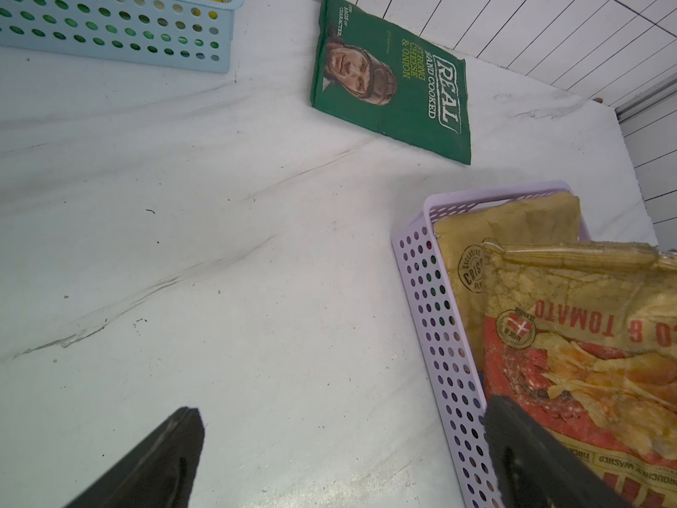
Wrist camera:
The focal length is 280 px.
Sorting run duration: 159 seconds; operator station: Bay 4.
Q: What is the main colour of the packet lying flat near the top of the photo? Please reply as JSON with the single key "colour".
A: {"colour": "green"}
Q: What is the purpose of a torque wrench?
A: A torque wrench is used to tighten a fastener to a specified torque.
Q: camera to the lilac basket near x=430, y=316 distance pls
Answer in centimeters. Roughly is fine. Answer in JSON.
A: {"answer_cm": 31}
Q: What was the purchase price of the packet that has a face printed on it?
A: Cannot be determined from the photo.
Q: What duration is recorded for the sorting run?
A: The sorting run is recorded as lasting 159 seconds.
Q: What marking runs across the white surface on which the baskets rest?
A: Grey, marble-like veins.
